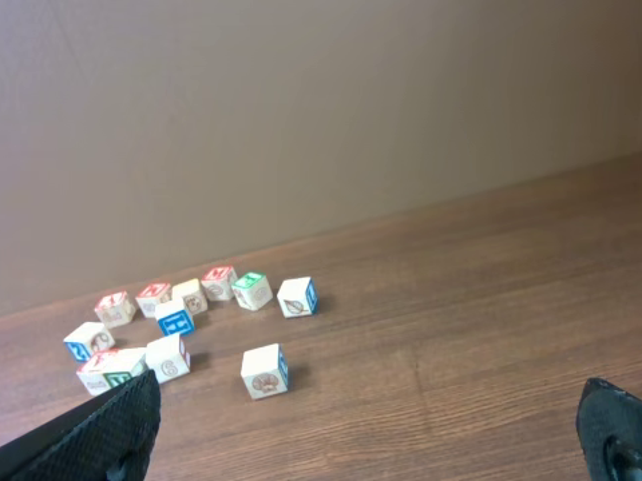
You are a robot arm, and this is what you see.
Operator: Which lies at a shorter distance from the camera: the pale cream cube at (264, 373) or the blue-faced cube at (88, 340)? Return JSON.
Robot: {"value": "pale cream cube"}
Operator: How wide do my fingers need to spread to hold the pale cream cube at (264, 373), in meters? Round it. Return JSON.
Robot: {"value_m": 0.04}
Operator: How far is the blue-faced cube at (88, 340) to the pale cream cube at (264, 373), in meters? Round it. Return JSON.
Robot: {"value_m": 0.24}
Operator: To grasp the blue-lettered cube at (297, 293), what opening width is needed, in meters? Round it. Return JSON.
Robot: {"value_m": 0.04}
